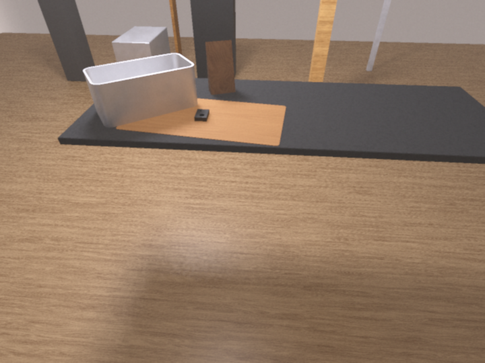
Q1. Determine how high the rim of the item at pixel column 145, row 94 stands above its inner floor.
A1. About 14.9 cm

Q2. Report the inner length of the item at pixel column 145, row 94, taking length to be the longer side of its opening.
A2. About 35.0 cm

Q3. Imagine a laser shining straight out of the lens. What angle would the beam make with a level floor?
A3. About 40°

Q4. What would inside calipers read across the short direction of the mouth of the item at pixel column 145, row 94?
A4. About 17.1 cm

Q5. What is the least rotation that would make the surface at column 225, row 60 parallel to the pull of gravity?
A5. About 14°

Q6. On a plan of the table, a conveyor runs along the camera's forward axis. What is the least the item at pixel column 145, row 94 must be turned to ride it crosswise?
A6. About 32°

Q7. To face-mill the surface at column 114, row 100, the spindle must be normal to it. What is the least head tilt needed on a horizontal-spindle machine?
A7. About 0°

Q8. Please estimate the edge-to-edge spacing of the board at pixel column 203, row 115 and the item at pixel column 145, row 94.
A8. About 5.3 cm

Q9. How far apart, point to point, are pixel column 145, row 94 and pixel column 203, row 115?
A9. About 21.4 cm

